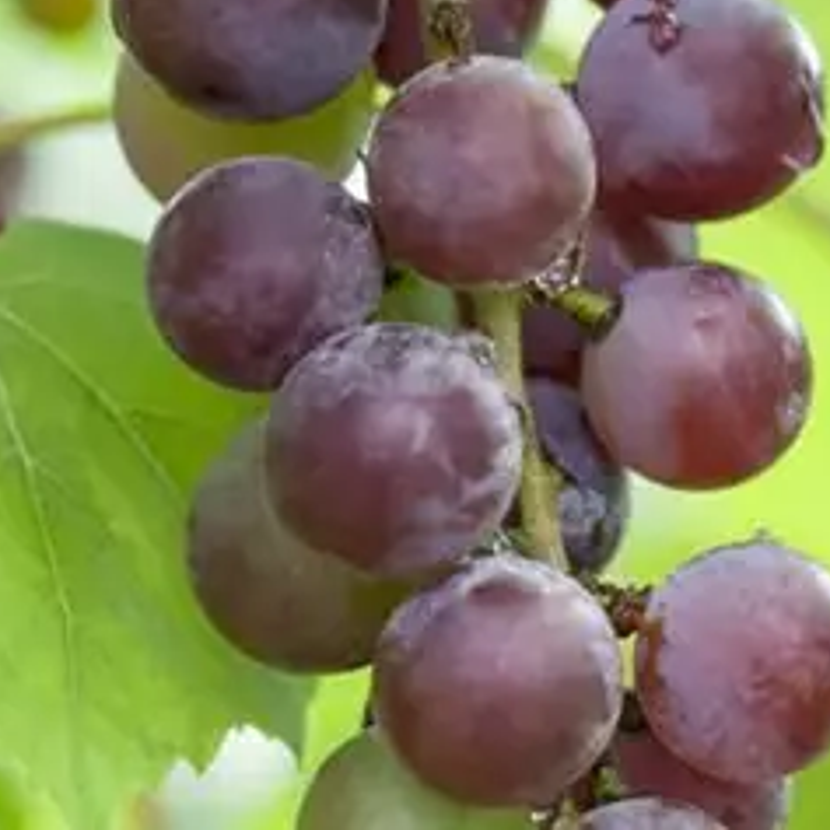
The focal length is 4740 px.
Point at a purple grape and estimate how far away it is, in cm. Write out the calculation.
Position in the image: (393, 446)
Opposite edges: (288, 523), (492, 376)
Apparent size = sqrt((492 - 288)^2 + (523 - 376)^2) = 251 px
Real size ≈ 1.5 cm
Distance from the camera = focal length * real size / apparent size = 4740 * 1.5 / 251 = 28.3 cm
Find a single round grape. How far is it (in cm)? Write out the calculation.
Position in the image: (215, 141)
Opposite edges: (117, 131), (362, 134)
Apparent size = sqrt((362 - 117)^2 + (134 - 131)^2) = 245 px
Real size ≈ 1.7 cm
Distance from the camera = focal length * real size / apparent size = 4740 * 1.7 / 245 = 32.9 cm
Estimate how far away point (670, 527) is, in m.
0.484
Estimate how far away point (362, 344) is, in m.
0.295
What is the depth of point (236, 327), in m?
0.305
